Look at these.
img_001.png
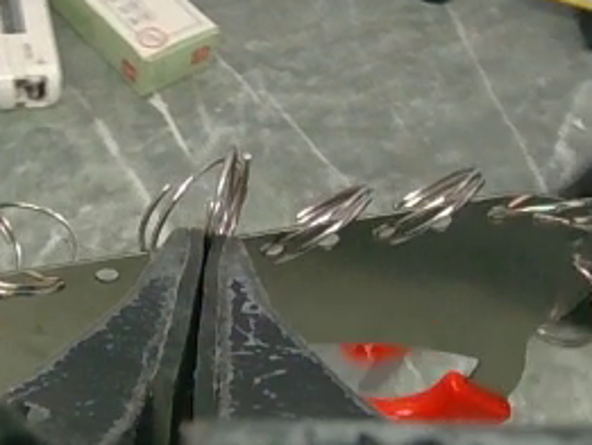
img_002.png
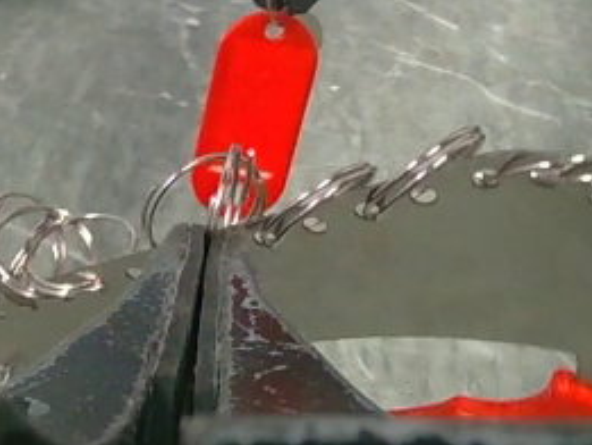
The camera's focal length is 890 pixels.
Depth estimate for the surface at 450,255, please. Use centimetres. 16.2 centimeters
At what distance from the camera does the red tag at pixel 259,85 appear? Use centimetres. 18.3 centimeters
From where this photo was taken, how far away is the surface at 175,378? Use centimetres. 8.9 centimeters
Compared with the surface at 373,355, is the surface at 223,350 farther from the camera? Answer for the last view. No
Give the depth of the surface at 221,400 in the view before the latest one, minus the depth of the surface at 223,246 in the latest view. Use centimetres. -5.3 centimeters
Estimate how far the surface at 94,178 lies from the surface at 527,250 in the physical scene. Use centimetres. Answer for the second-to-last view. 34.4 centimeters
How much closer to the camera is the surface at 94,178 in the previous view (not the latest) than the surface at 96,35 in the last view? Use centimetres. 12.0 centimeters
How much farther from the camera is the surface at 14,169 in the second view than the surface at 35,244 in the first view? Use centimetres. 7.1 centimeters
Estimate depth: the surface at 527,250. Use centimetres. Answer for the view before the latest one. 17.7 centimeters
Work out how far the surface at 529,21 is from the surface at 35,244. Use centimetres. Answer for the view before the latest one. 40.2 centimeters
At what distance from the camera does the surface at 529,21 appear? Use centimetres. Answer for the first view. 65.6 centimeters
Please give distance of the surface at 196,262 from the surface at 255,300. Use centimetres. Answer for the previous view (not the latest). 1.9 centimeters
